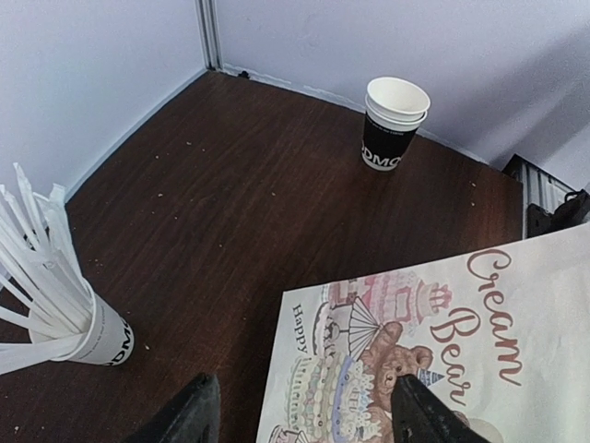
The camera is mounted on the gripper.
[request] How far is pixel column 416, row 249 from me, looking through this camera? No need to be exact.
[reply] Pixel column 416, row 249 sits about 40 cm away.
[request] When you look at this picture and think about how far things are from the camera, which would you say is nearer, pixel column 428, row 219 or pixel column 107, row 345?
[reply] Pixel column 107, row 345 is in front.
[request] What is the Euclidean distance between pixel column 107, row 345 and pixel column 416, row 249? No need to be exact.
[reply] It's about 39 cm.
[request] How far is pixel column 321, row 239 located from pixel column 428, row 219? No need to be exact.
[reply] Approximately 16 cm.
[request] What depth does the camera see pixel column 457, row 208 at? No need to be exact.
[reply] 44 cm, roughly.
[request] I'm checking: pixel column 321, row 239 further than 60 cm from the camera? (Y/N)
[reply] N
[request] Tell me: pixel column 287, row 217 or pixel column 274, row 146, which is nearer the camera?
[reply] Pixel column 287, row 217 is in front.
